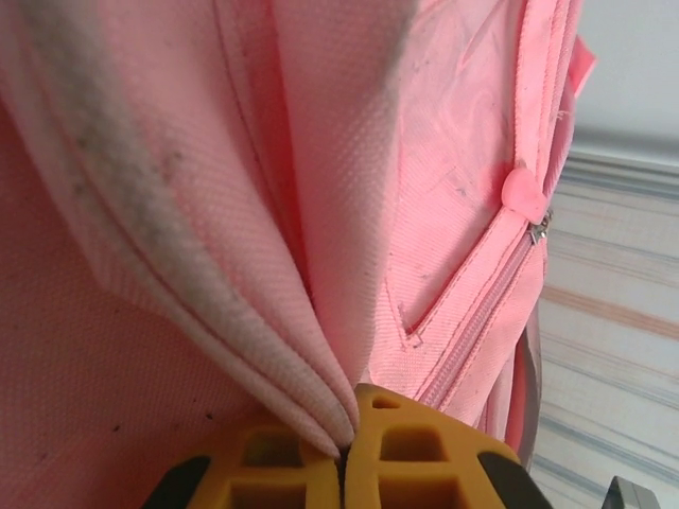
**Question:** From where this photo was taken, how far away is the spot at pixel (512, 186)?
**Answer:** 19.3 cm

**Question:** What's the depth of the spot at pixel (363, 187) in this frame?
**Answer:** 7.4 cm

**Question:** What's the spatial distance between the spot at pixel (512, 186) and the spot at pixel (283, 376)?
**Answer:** 16.3 cm

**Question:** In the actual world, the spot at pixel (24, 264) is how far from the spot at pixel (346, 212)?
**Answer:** 5.2 cm

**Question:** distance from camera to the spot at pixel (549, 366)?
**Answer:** 75.8 cm

